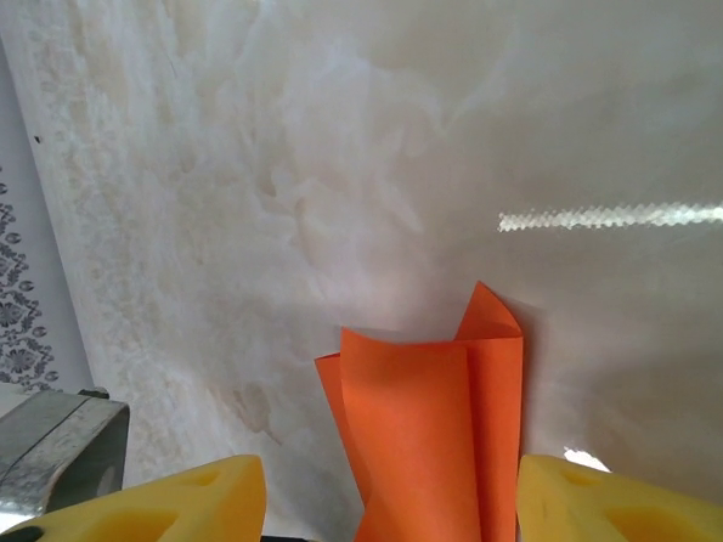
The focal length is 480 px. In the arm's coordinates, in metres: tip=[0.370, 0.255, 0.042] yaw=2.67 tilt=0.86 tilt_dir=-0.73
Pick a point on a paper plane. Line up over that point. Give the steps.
Paper plane: at (425, 450)
Spot straight below the gripper: (468, 435)
Offset right in the image ≈ -0.008 m
Offset up in the image ≈ -0.005 m
Image right, in the arm's axes = (cos(yaw), sin(yaw)) = (cos(2.67), sin(2.67)) = (-0.891, 0.454)
Image up, in the arm's axes = (-sin(yaw), cos(yaw)) = (-0.454, -0.891)
Move = offset right × image right + offset up × image up = -0.008 × (-0.891, 0.454) + (-0.005) × (-0.454, -0.891) = (0.009, 0.001) m
Goal = tip + move = (0.370, 0.255) + (0.009, 0.001) = (0.379, 0.256) m
Distance to move = √(0.009² + 0.001²) = 0.009 m
Lined up before the move (within 0.02 m)? 0.009 < 0.02, so yes
